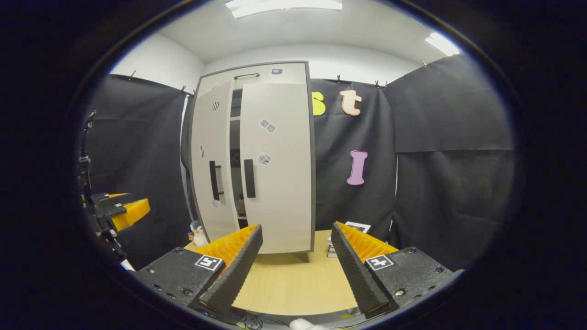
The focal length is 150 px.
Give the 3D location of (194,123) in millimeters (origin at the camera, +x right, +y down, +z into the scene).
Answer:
(-389, -198, 452)

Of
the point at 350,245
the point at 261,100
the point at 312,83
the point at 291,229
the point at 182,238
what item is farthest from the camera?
the point at 312,83

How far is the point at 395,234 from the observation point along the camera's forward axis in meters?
0.96

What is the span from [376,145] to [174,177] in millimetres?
1631

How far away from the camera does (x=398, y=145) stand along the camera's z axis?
1004 mm

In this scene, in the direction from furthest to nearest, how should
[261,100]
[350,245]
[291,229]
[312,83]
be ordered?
[312,83], [291,229], [261,100], [350,245]

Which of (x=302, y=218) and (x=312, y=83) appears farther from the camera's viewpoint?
(x=312, y=83)

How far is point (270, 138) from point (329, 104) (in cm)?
88.9

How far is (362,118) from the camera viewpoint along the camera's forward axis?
1092 millimetres

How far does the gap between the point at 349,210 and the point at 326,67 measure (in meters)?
1.58

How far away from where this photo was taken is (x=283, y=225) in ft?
1.70

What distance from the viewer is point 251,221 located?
0.49m

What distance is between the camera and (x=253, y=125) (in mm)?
456

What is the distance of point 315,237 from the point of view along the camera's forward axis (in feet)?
2.88

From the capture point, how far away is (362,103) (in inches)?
43.21

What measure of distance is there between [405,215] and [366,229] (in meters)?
0.52

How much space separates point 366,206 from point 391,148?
0.60m

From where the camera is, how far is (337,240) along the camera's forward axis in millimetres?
119

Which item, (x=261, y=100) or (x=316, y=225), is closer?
(x=261, y=100)

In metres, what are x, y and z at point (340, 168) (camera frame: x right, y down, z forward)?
(0.349, 0.000, 1.075)

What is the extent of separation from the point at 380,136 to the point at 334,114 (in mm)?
447

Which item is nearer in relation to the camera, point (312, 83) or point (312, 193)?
point (312, 193)

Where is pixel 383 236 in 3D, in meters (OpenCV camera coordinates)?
(0.850, 0.734, 1.064)
